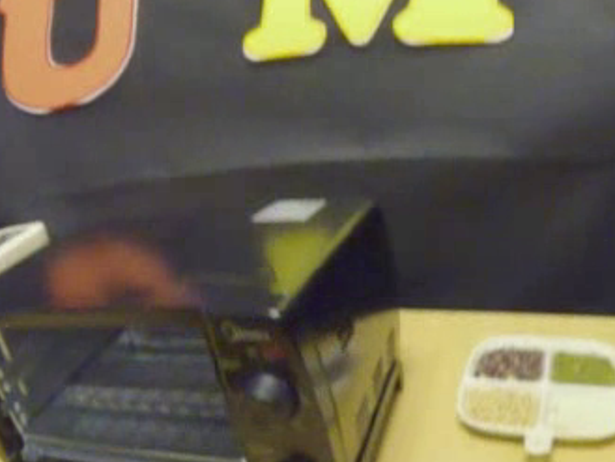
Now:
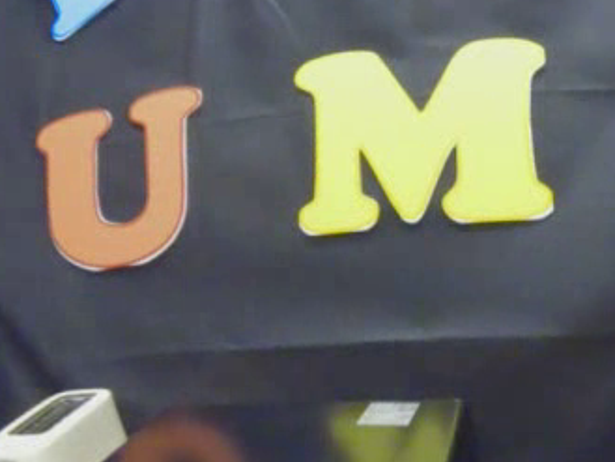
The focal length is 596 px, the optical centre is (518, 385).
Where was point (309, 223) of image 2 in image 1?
[253, 48]
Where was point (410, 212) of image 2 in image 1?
[359, 34]
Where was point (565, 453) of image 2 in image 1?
[507, 286]
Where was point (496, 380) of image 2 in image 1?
[438, 203]
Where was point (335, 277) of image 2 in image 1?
[278, 102]
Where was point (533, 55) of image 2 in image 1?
out of view
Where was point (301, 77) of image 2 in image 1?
out of view
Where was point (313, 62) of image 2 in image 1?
out of view
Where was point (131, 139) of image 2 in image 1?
out of view
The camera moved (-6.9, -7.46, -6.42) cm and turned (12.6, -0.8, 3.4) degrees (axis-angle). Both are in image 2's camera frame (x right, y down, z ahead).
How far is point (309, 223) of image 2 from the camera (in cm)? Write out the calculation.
In image 1: (253, 48)
Lens distortion: too large to triangulate
Estimated depth ≈ 76.2 cm
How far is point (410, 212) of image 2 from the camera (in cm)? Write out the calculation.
In image 1: (359, 34)
Lens distortion: too large to triangulate
Estimated depth ≈ 76.0 cm
